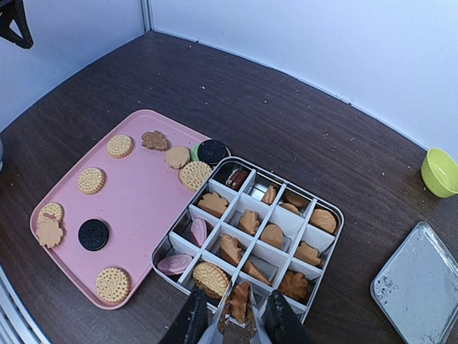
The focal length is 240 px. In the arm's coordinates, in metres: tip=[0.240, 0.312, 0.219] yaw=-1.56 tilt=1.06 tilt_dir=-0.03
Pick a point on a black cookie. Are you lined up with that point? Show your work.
Black cookie: pixel (93, 234)
Where the gripper would land, going straight down: (227, 318)
Gap right in the picture ≈ -0.186 m
Gap up in the picture ≈ 0.095 m
Picture right, in the arm's axes = (cos(yaw), sin(yaw)) = (cos(-1.56), sin(-1.56)) = (0.011, -1.000)
Picture up, in the arm's axes = (-sin(yaw), cos(yaw)) = (1.000, 0.011)
Move = gap right · picture right + gap up · picture up = -0.186 · (0.011, -1.000) + 0.095 · (1.000, 0.011) = (0.093, 0.187) m
Target = tip + move = (0.240, 0.312) + (0.093, 0.187) = (0.333, 0.499) m
Length of the move = √(0.093² + 0.187²) = 0.209 m
Lined up (within 0.02 m)? 0.209 ≥ 0.02, so no
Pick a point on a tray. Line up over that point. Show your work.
Tray: pixel (142, 197)
Where the gripper would land, going straight down: (227, 318)
Gap right in the picture ≈ -0.126 m
Gap up in the picture ≈ 0.164 m
Picture right, in the arm's axes = (cos(yaw), sin(yaw)) = (cos(-1.56), sin(-1.56)) = (0.011, -1.000)
Picture up, in the arm's axes = (-sin(yaw), cos(yaw)) = (1.000, 0.011)
Move = gap right · picture right + gap up · picture up = -0.126 · (0.011, -1.000) + 0.164 · (1.000, 0.011) = (0.163, 0.128) m
Target = tip + move = (0.240, 0.312) + (0.163, 0.128) = (0.403, 0.440) m
Length of the move = √(0.163² + 0.128²) = 0.207 m
Lined up before moving (within 0.02 m)? 0.207 ≥ 0.02, so no
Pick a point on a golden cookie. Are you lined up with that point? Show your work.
Golden cookie: pixel (111, 282)
Where the gripper would land, going straight down: (227, 318)
Gap right in the picture ≈ -0.145 m
Gap up in the picture ≈ 0.033 m
Picture right, in the arm's axes = (cos(yaw), sin(yaw)) = (cos(-1.56), sin(-1.56)) = (0.011, -1.000)
Picture up, in the arm's axes = (-sin(yaw), cos(yaw)) = (1.000, 0.011)
Move = gap right · picture right + gap up · picture up = -0.145 · (0.011, -1.000) + 0.033 · (1.000, 0.011) = (0.031, 0.145) m
Target = tip + move = (0.240, 0.312) + (0.031, 0.145) = (0.271, 0.457) m
Length of the move = √(0.031² + 0.145²) = 0.148 m
Lined up (within 0.02 m)? 0.148 ≥ 0.02, so no
